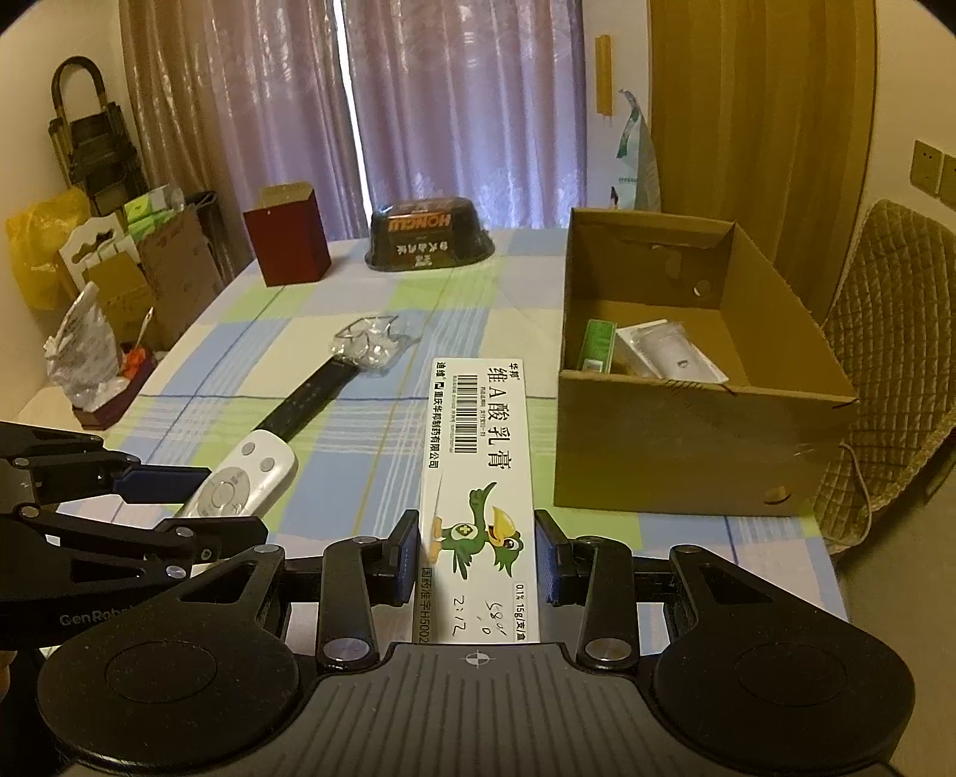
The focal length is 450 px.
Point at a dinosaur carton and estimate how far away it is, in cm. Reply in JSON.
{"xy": [476, 592], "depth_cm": 11.6}
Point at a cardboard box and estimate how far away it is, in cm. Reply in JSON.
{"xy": [745, 446], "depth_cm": 25.7}
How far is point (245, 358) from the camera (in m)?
0.54
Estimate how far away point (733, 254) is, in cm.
45.3
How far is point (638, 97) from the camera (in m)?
0.63
